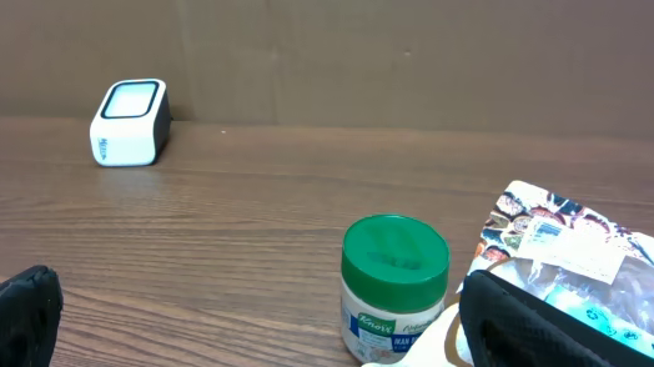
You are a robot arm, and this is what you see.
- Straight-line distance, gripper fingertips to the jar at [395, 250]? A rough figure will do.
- 18 cm.
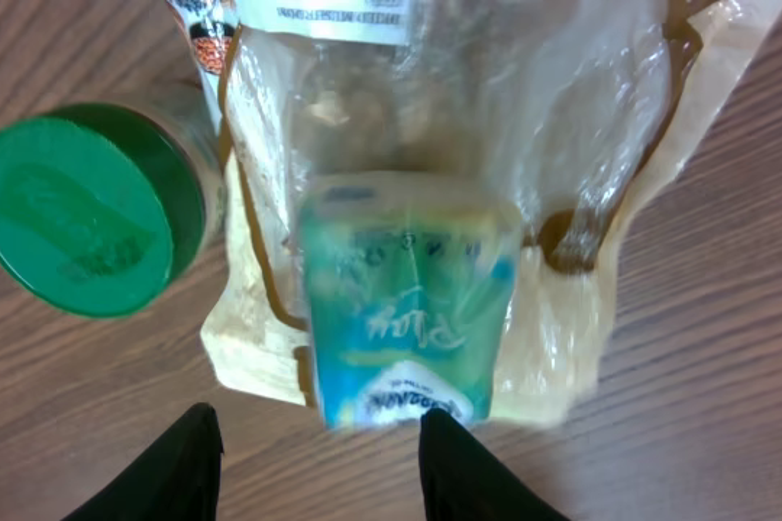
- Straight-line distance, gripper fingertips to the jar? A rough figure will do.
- 9 cm.
